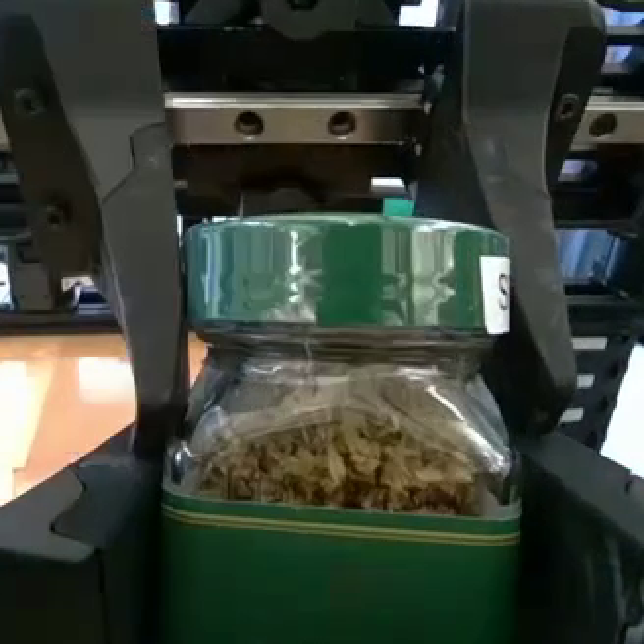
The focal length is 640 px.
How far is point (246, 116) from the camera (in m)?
0.14
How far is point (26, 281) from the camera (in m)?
0.56
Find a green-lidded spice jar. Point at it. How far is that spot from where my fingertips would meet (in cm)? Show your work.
Where the fingertips would meet: pixel (331, 420), depth ≈ 11.0 cm
Green-lidded spice jar: pixel (342, 491), depth ≈ 7.1 cm
Forward = object depth - fingertip depth = 7.1 - 11.0 = -3.9 cm
Right of the fingertips ≈ -0.2 cm
Down from the fingertips ≈ 0.1 cm
Distance = sqrt(forward^2 + right^2 + down^2) = sqrt((-3.9)^2 + (-0.2)^2 + 0.1^2) = 3.9 cm
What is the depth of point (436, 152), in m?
0.12
